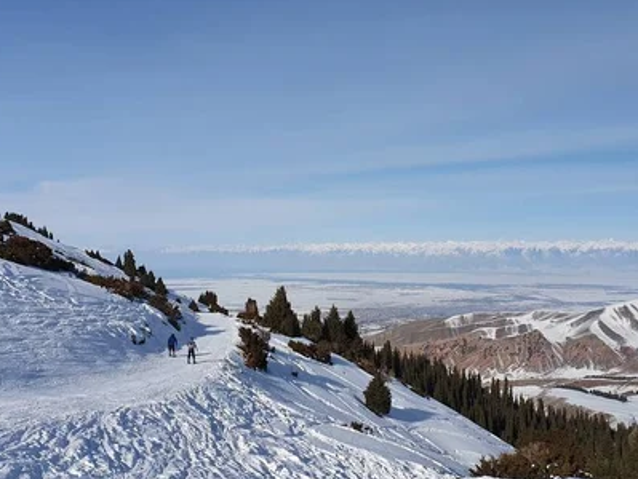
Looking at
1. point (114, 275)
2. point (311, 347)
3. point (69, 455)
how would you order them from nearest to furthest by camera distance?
point (69, 455) → point (311, 347) → point (114, 275)

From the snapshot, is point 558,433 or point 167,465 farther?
point 558,433

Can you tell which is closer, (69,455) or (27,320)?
(69,455)

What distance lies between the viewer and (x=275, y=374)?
26312 millimetres

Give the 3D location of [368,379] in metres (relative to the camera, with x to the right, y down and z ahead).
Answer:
(3.05, 8.62, 33.29)

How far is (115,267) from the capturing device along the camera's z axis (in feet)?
154

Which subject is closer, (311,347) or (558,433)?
(558,433)

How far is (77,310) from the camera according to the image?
25874 millimetres

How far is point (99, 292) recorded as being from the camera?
2968cm

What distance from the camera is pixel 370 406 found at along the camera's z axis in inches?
1066

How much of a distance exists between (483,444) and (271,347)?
498 inches

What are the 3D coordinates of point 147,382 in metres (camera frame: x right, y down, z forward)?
(-6.49, 5.45, 20.73)

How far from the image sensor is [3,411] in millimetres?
14887

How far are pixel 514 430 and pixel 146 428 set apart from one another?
58.3 meters

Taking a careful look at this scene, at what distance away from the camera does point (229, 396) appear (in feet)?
69.1

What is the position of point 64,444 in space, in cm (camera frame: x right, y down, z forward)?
(-629, 510, 1354)

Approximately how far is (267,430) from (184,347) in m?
10.6

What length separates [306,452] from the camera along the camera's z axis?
1817cm

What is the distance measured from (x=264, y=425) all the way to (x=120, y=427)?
18.6 feet

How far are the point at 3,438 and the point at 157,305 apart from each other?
65.4 feet

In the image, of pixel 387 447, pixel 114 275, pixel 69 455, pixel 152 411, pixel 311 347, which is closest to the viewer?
pixel 69 455

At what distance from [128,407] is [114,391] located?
199cm

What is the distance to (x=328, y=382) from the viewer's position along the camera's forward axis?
1128 inches
